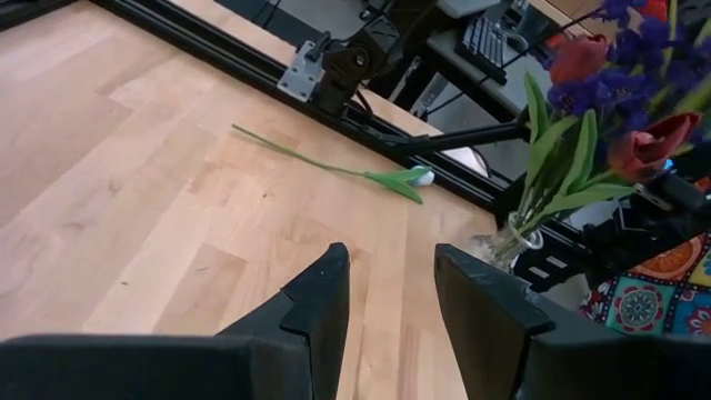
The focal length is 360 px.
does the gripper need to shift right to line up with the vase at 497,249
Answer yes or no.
yes
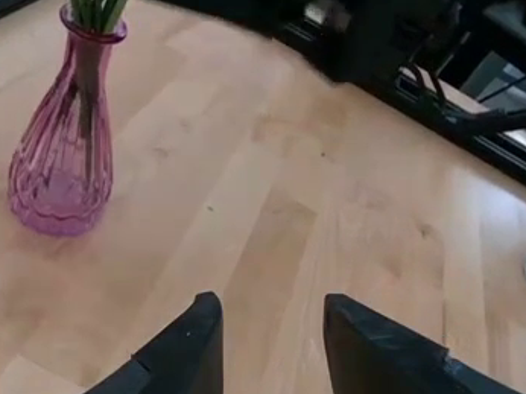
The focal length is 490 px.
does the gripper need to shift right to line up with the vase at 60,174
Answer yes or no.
no
